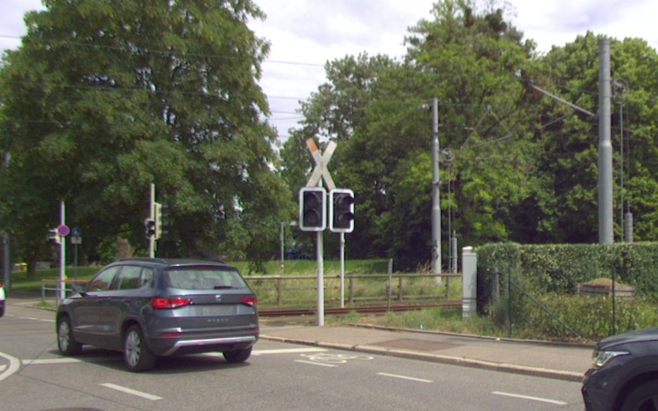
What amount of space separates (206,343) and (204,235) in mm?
24102

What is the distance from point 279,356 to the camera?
37.1 ft

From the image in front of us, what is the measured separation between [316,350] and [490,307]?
13.7 ft

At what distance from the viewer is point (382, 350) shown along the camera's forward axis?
1135 centimetres

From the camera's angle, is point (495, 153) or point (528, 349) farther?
point (495, 153)

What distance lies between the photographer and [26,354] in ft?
39.0

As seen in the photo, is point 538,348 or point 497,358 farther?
point 538,348

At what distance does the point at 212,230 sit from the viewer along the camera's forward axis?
31.6 meters

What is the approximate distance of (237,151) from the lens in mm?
31235

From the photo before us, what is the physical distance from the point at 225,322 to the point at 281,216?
25.0 meters

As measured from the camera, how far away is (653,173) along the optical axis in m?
38.9

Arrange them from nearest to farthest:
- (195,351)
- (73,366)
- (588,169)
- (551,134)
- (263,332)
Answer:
(195,351), (263,332), (73,366), (588,169), (551,134)

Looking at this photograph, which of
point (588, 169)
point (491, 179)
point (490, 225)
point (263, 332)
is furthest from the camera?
point (588, 169)

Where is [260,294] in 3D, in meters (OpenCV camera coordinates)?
(-0.95, 1.24, 9.65)

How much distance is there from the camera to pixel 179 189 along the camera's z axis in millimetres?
30256

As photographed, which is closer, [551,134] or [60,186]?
[60,186]

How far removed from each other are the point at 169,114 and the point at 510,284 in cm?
2592

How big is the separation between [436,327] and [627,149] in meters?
31.7

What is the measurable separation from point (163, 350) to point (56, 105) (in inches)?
1038

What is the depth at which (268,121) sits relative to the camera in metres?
33.5

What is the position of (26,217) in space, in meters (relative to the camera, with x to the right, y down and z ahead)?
(-13.20, 0.60, 31.98)

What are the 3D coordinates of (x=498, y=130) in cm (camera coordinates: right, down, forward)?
(989, -427, 3803)

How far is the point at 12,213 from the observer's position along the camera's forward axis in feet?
109
